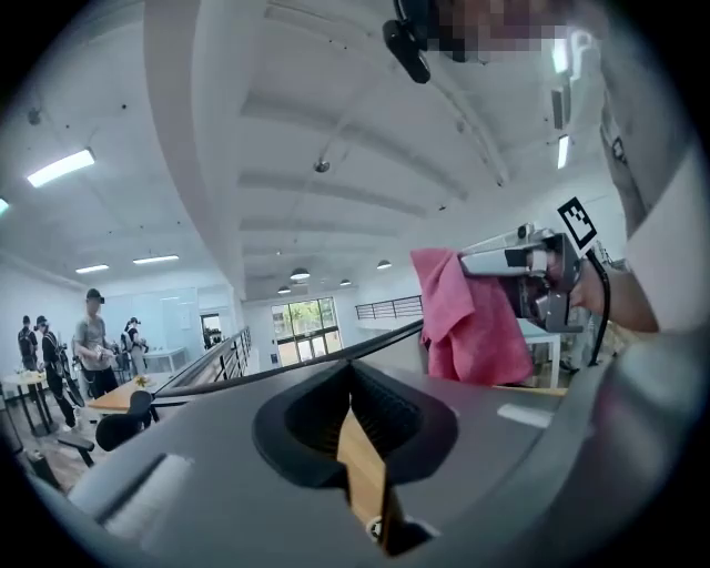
Tell me whether the surface at (279, 261) is closer to the camera than the surface at (462, 156). (Y/N) N.
how far the surface at (386, 186) from the surface at (462, 156)
Use metres. Digits only. 1.83
What is the depth value of the surface at (326, 227)? Use metres. Digits only. 4.76
